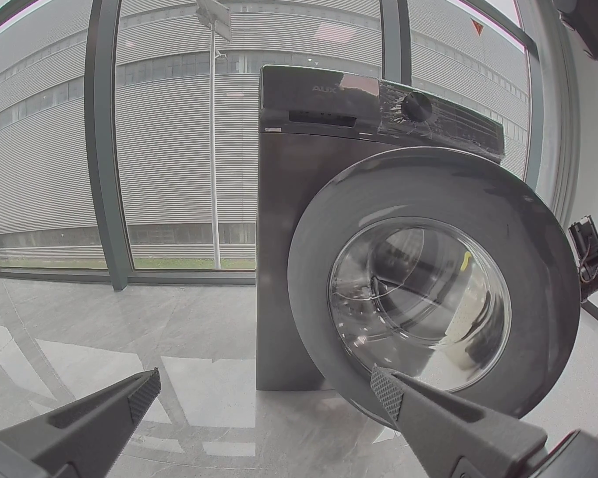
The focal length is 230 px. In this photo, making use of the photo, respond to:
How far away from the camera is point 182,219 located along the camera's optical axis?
1.111 meters

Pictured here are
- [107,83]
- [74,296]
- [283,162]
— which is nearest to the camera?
[283,162]

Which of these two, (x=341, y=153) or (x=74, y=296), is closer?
(x=341, y=153)

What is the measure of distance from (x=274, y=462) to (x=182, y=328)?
0.639m

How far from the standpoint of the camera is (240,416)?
1.710 feet

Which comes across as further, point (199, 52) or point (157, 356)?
point (199, 52)

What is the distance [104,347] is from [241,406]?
0.609m

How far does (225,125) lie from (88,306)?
3.809ft

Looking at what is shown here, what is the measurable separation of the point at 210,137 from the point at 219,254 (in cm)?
62.4

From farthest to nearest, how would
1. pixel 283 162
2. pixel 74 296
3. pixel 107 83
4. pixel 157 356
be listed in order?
pixel 74 296
pixel 107 83
pixel 157 356
pixel 283 162

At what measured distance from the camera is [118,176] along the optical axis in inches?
37.74

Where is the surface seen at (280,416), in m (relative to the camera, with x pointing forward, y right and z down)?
(0.545, -0.036, 0.510)

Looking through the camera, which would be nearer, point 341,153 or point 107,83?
point 341,153

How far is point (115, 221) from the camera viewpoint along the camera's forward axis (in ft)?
3.179

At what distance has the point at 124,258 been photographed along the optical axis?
1.050 meters

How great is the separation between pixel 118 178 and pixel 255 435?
1.304 metres

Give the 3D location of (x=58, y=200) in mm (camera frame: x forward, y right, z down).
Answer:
(875, -1374, -265)

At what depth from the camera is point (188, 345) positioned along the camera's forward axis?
0.749 m

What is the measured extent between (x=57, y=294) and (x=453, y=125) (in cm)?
184.9

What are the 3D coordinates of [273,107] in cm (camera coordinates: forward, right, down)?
(35.4, -3.7, -22.1)

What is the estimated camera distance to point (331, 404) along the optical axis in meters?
0.602

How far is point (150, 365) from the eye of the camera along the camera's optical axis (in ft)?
2.034

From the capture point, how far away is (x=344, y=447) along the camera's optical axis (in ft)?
1.541
